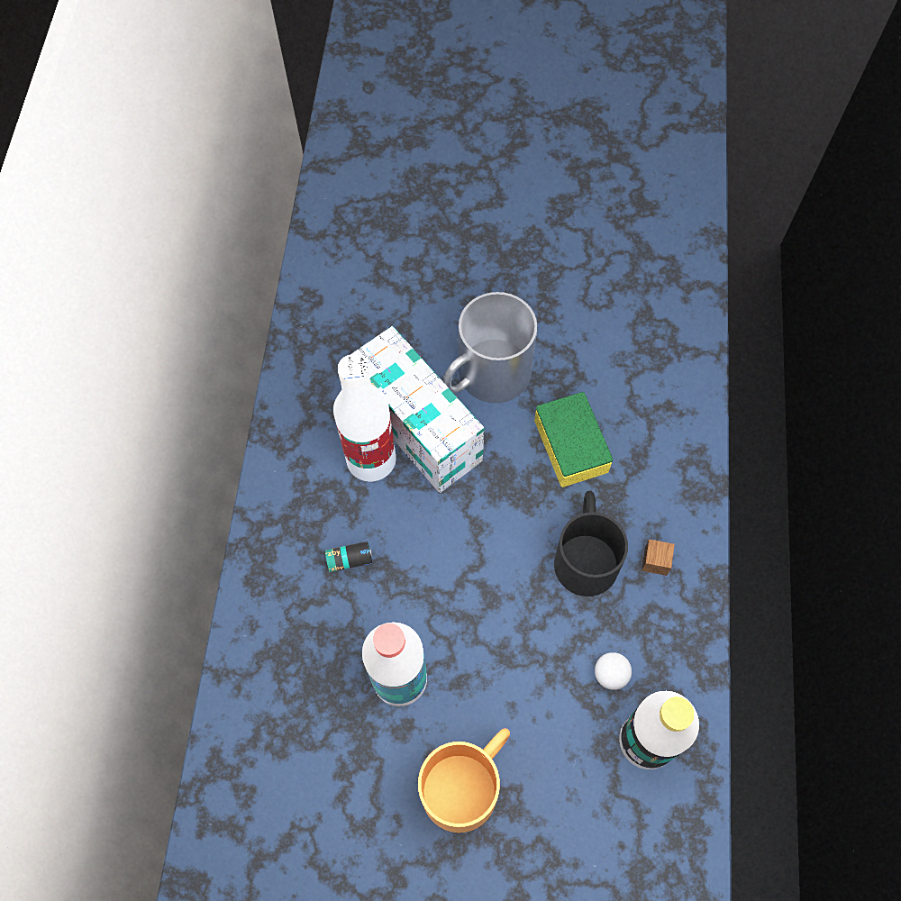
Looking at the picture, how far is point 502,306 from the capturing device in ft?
4.077

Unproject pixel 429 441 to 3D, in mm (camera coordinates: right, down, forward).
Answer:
(-24, -11, 1158)

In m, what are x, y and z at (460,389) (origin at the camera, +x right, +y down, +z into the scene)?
(0.013, -0.074, 1.260)

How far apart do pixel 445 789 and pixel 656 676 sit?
0.857 ft

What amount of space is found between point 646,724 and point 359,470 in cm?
44.0

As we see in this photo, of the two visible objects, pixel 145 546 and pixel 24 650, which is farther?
pixel 145 546

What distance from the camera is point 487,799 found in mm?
1094

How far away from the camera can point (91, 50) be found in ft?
3.558

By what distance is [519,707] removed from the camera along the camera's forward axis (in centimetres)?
113.6

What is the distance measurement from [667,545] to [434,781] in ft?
1.197

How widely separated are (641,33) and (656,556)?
31.86 inches

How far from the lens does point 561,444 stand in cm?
121.8

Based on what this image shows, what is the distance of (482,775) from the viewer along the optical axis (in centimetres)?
110.4

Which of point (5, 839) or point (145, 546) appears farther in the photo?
point (145, 546)

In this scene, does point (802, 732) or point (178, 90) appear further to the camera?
point (802, 732)

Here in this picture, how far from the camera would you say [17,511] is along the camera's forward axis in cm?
101.0

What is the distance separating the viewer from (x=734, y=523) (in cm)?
200.1
